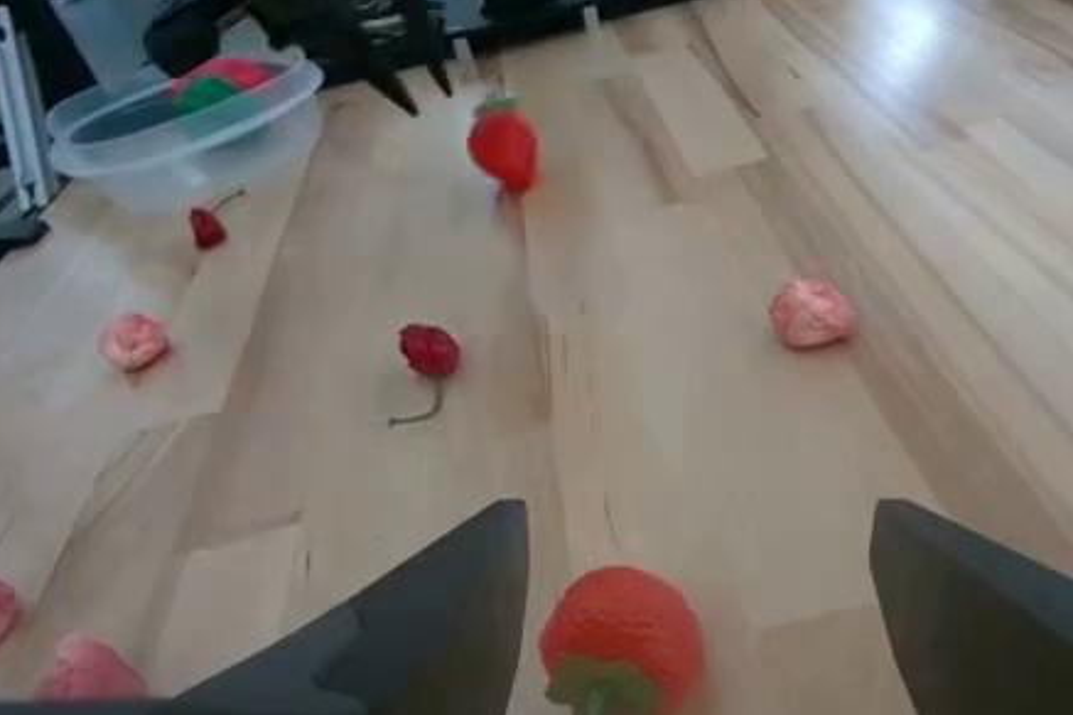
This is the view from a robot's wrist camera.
Question: Suppose the image is rotated 180 degrees. Which of the red fruit at x=504, y=146 or the strawberry at x=624, y=632 would end up nearer the bottom edge?
Answer: The red fruit

Question: A helper must lay a rope straight from the camera to one object. Which requires the shortest rope, the red fruit at x=504, y=146 or the strawberry at x=624, y=632?
Answer: The strawberry

